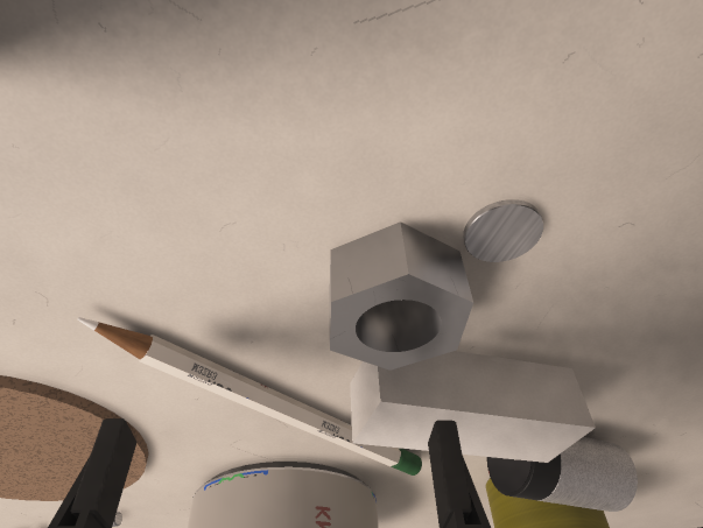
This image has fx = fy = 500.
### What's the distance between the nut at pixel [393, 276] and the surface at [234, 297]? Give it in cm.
They're about 4.9 cm apart.

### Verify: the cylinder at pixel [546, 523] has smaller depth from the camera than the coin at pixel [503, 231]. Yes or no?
no

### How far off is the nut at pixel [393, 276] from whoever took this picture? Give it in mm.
That's 108 mm.

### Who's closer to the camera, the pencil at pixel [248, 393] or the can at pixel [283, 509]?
The pencil is nearer.

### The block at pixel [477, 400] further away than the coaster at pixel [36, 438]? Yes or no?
no

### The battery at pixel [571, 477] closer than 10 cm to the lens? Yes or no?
no

